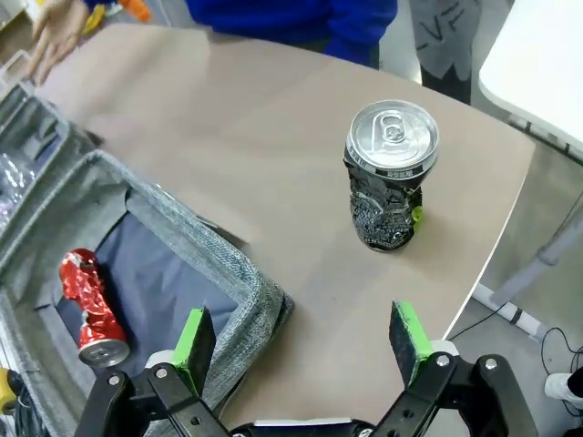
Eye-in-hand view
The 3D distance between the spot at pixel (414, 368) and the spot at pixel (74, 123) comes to 70.1 cm.
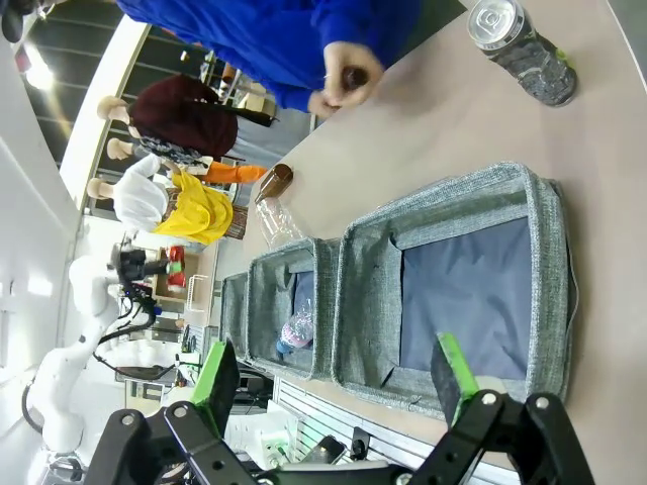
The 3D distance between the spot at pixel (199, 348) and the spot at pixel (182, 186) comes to 122.3 cm.
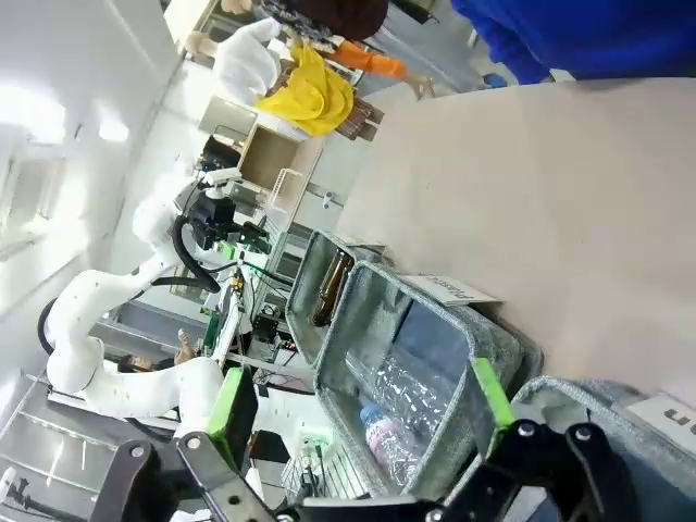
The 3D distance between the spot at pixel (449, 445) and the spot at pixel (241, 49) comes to 237.9 cm.
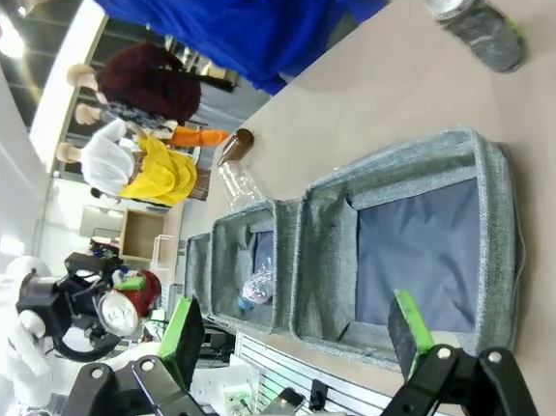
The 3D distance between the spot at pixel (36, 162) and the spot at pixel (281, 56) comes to 494.6 cm.
